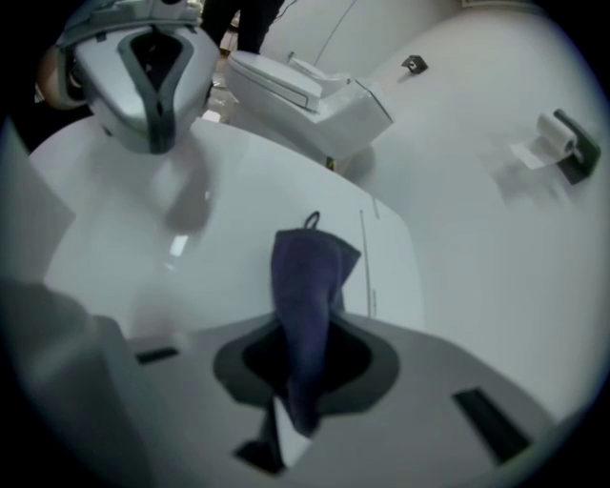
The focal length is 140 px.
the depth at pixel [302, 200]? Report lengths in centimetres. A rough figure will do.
15 cm.
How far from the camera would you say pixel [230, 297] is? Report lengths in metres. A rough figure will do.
0.09 m.
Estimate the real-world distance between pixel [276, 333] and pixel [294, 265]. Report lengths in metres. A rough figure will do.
0.04 m.
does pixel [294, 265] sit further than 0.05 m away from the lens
Yes.
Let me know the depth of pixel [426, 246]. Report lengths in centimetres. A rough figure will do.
37 cm.
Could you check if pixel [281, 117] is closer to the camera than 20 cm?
No.
